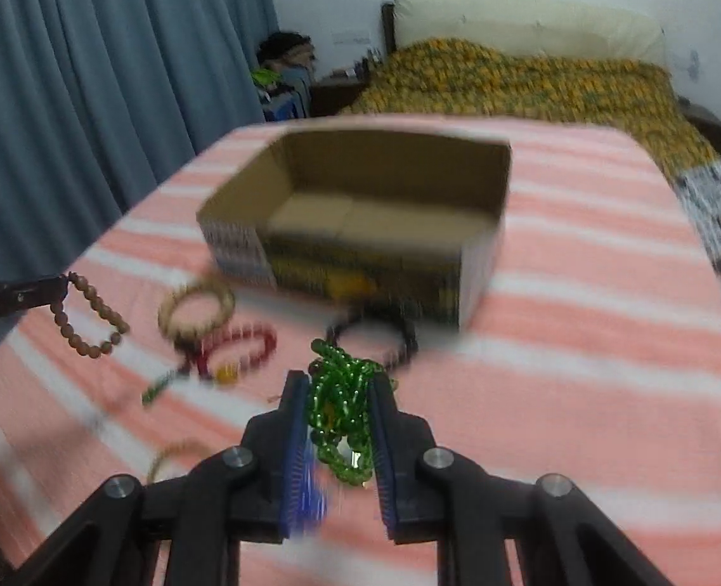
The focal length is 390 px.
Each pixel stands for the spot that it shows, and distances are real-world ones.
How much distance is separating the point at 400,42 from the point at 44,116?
1944mm

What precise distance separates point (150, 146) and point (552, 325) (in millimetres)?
1759

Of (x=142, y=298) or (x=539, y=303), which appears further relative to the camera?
(x=142, y=298)

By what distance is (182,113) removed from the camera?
162.0 centimetres

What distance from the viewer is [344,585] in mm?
188

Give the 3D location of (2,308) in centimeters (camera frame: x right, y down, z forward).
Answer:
(-21.6, 1.2, 16.2)

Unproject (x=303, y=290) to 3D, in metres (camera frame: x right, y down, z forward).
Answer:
(-0.056, -0.002, 0.377)

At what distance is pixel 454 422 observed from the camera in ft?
0.866

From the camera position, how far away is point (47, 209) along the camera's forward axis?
106.0 centimetres

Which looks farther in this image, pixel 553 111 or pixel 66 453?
pixel 553 111

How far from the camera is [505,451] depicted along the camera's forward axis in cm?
24.0

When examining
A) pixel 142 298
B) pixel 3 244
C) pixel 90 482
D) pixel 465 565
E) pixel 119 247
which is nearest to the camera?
pixel 465 565

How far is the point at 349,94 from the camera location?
7.246 ft

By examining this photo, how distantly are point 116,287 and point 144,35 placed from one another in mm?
1533

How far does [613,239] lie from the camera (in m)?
0.375

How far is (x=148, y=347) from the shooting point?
1.170 feet

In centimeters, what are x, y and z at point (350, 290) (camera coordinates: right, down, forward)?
(-0.8, -0.2, 34.6)

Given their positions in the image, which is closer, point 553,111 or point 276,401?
point 276,401

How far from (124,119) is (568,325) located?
5.622 feet

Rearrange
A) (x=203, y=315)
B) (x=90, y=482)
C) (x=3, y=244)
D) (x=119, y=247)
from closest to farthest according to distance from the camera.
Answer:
1. (x=90, y=482)
2. (x=203, y=315)
3. (x=119, y=247)
4. (x=3, y=244)

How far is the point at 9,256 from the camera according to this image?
3.111 feet

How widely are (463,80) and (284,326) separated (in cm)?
186.6

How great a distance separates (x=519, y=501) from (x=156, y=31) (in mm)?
2016
